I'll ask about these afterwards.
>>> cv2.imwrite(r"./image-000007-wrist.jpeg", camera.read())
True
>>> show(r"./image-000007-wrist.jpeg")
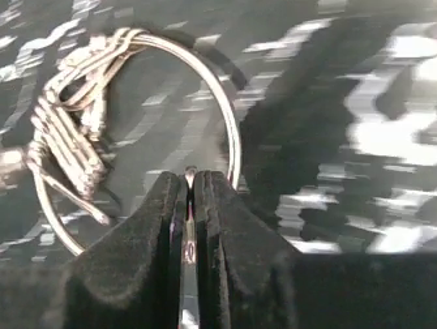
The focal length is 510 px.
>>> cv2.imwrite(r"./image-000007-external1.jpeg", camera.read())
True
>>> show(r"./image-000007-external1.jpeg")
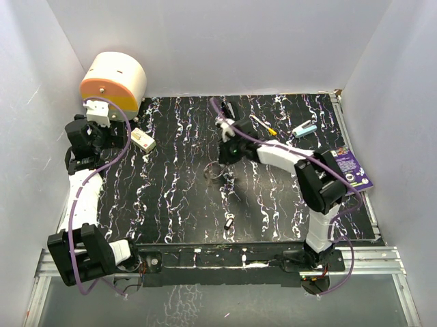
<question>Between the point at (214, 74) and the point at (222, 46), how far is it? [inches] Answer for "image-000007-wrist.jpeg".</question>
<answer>0.4 inches</answer>
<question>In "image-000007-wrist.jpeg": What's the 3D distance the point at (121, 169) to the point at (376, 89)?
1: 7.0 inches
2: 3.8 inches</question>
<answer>2</answer>
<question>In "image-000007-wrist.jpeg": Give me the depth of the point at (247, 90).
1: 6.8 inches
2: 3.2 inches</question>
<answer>1</answer>
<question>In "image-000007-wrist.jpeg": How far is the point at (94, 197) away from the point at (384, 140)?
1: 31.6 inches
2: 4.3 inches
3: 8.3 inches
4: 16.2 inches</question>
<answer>2</answer>
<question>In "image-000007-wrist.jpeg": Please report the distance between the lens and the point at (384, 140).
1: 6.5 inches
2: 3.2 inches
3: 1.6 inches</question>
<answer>1</answer>
